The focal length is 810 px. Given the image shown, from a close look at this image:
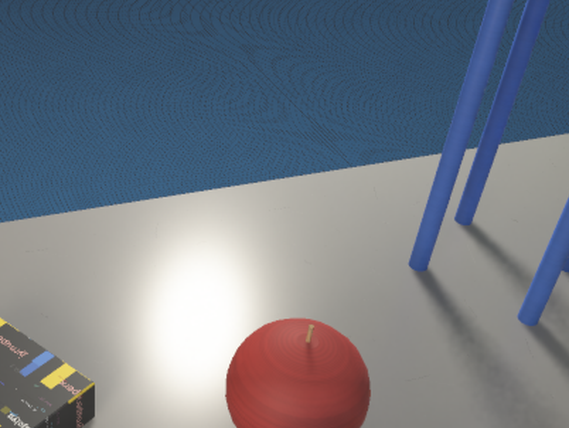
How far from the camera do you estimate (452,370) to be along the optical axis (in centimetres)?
51.4

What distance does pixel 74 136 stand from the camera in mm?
2082

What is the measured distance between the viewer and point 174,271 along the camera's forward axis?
21.81 inches

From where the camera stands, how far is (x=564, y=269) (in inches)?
24.43

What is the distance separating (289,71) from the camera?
2.58 meters

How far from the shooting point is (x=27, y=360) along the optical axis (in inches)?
16.85
